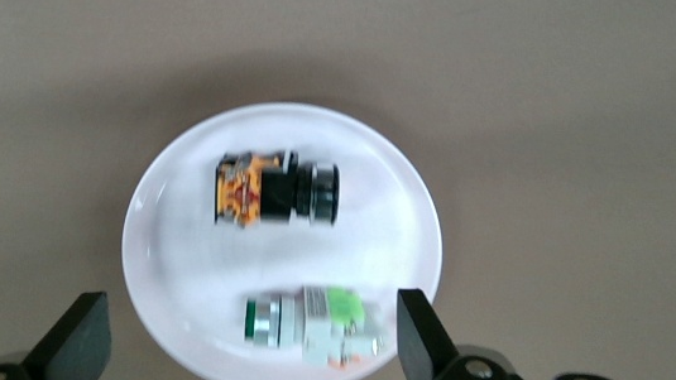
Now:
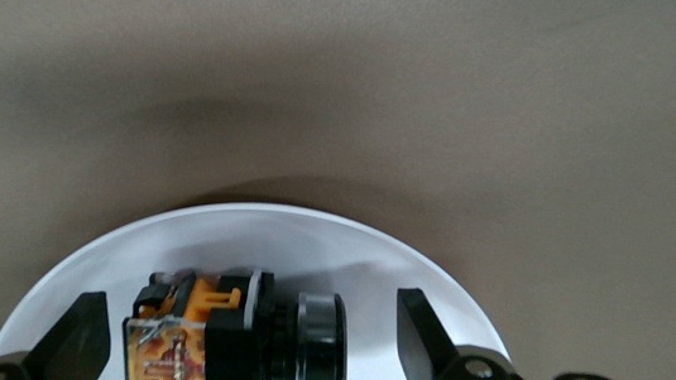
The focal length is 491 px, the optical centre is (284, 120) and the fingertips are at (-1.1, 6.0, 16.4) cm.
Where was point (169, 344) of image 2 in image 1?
[240, 182]
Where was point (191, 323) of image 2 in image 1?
[253, 170]
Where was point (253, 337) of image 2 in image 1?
[288, 179]
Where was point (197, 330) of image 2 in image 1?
[257, 173]
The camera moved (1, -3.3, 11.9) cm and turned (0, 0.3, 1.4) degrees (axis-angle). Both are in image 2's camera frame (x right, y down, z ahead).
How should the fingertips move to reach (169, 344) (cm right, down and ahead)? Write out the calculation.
Same point in image 1: (240, 182)
Lens distortion: small
Corrected for the turn = (240, 182) rotated by (0, -0.3, -1.4) degrees = (239, 183)
Shift in y = 183 - 344 = -161 px
Pixels from centre = 183 - 120 = 63 px
Depth = (focal length * move down - pixels from centre * move ahead) / shift = (491 * (-3.3) - 63 * 11.9) / (-161) = (-1620.3 - 749.7) / (-161) = -2370 / (-161) = 14.7 cm
Right of the camera = (x - centre x) * depth / focal length = (169 - 284) * 14.7 / 491 = -3.4 cm
Down from the camera = (y - centre y) * depth / focal length = (344 - 120) * 14.7 / 491 = 6.7 cm
From the fingertips = (right, down, depth) - fingertips = (-3.4, 6.7, 14.7) - (-1.1, 6.0, 16.4) = (-2.3, 0.7, -1.7) cm
Would closing now pinch that exact spot? maybe
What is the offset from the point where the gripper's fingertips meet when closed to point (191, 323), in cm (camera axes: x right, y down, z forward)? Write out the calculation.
Same point in image 1: (253, 170)
Lens distortion: small
Corrected for the turn = (253, 170) rotated by (0, -0.3, -1.4) degrees = (252, 171)
Shift in y = 171 - 323 = -152 px
Pixels from centre = 171 - 120 = 51 px
Depth = (focal length * move down - pixels from centre * move ahead) / shift = (491 * (-3.3) - 51 * 11.9) / (-152) = (-1620.3 - 606.9) / (-152) = -2227.2 / (-152) = 14.7 cm
Right of the camera = (x - centre x) * depth / focal length = (191 - 284) * 14.7 / 491 = -2.8 cm
Down from the camera = (y - centre y) * depth / focal length = (323 - 120) * 14.7 / 491 = 6.1 cm
From the fingertips = (right, down, depth) - fingertips = (-2.8, 6.1, 14.7) - (-1.1, 6.0, 16.4) = (-1.7, 0.1, -1.7) cm
Would closing now pinch that exact spot? yes
